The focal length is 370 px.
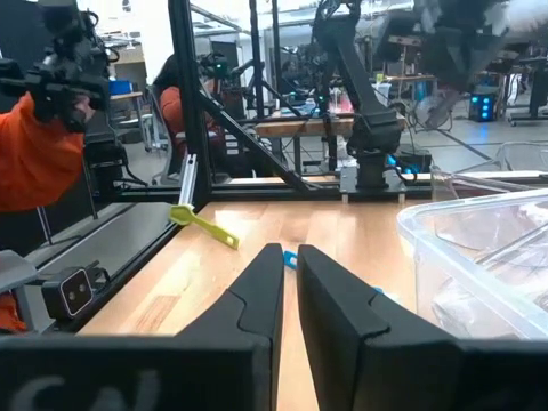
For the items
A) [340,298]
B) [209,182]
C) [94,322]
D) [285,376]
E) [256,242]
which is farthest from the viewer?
[209,182]

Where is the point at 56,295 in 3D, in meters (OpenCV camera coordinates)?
(-0.250, 0.103, 0.410)

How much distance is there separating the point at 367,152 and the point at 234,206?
31.2cm

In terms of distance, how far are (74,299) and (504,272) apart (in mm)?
435

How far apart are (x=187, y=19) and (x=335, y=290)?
0.793 meters

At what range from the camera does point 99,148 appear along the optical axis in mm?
909

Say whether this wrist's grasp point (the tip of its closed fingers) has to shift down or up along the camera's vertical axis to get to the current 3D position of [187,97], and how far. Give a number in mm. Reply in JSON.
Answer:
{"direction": "up", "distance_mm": 247}

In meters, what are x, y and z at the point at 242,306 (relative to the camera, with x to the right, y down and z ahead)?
(-0.006, 0.019, 0.069)

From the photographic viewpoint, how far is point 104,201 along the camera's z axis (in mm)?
961

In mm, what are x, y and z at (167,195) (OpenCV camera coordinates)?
(-270, -24, 923)

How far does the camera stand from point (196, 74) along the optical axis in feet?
2.527

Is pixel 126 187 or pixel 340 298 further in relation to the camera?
pixel 126 187

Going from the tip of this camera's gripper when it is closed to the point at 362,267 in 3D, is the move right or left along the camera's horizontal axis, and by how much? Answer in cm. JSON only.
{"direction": "right", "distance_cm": 11.8}

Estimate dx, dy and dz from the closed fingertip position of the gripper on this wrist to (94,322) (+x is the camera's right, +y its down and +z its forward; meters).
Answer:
(-0.218, 0.120, 0.317)

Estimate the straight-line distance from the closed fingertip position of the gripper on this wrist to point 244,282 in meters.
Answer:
0.032

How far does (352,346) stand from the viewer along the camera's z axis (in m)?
0.066

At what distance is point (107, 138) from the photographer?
90.9cm

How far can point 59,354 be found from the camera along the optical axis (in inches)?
1.33

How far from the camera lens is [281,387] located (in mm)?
327

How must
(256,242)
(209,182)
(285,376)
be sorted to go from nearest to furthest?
(285,376)
(256,242)
(209,182)

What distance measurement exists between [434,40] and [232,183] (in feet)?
1.915

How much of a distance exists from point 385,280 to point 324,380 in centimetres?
42.3

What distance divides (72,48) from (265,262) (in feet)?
1.516

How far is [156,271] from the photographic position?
54.8cm

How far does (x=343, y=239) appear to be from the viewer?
625 mm

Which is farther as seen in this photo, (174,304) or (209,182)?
(209,182)
